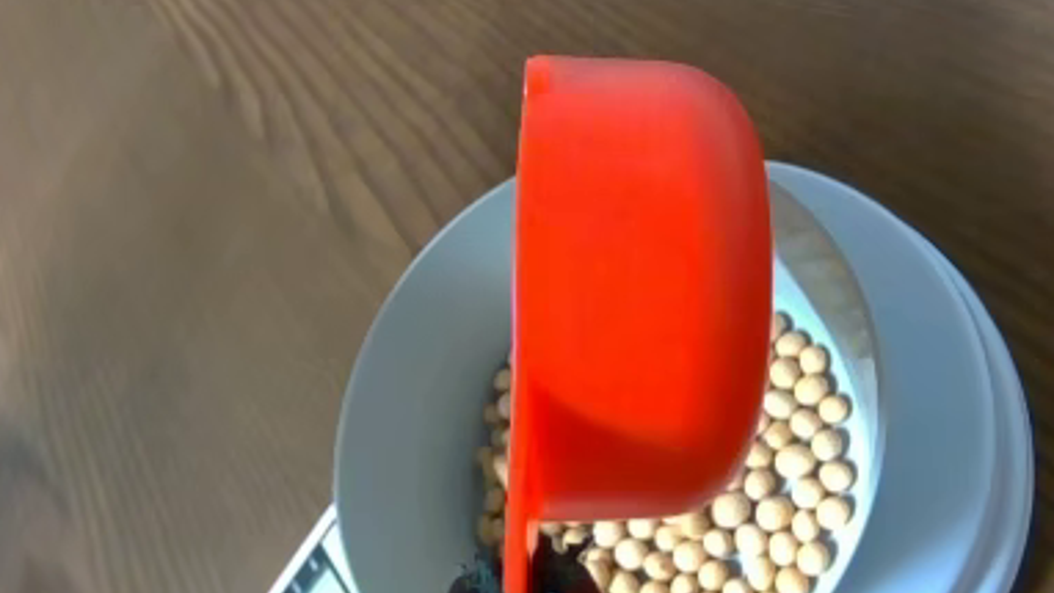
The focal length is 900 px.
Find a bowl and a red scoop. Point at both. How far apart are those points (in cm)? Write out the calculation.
Bowl: pixel (434, 351), depth ≈ 22.3 cm
Red scoop: pixel (644, 183), depth ≈ 9.5 cm
Difference in the image plane ≈ 3.8 cm
Depth difference = 22.3 - 9.5 = 12.8 cm
Distance = √(difference in the image plane² + depth difference²) = √(3.8² + 12.8²) = 13.4 cm
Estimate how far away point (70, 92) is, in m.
0.562
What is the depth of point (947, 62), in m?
0.250
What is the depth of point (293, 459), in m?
0.335
